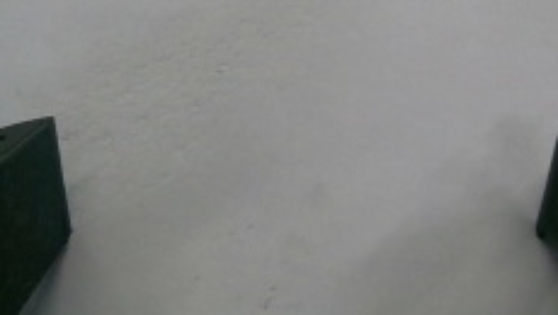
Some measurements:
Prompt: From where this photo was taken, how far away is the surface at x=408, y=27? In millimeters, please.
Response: 122 mm

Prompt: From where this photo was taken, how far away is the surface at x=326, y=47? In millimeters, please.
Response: 119 mm

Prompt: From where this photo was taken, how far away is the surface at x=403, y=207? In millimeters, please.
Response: 103 mm

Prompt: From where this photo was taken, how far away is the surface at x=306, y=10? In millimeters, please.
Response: 123 mm

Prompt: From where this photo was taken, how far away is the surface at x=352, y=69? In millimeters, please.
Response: 116 mm

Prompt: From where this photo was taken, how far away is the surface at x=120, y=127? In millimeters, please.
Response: 108 mm

